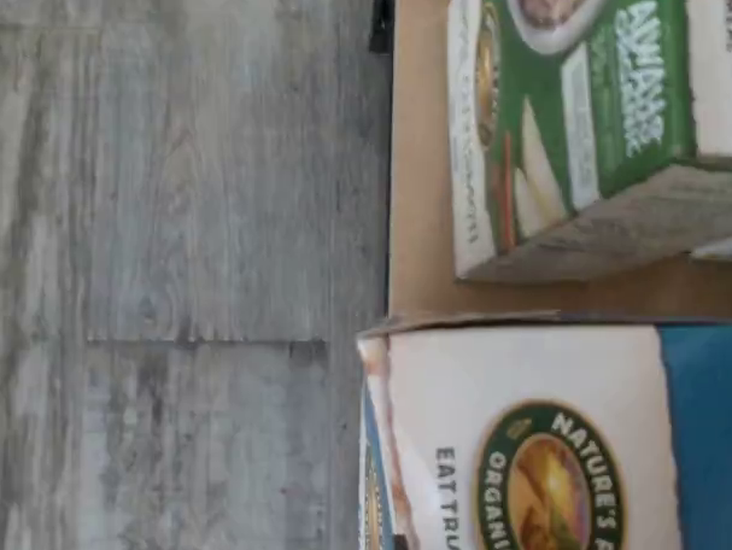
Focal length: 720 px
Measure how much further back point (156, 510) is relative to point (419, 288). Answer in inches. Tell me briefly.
I'd say 2.2 in.
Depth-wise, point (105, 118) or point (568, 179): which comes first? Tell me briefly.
Point (568, 179), it seems.
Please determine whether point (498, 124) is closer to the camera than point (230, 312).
yes
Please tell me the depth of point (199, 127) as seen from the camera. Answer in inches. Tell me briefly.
16.5 in from the camera.
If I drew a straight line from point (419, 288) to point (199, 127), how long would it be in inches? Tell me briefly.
Roughly 6.8 in.
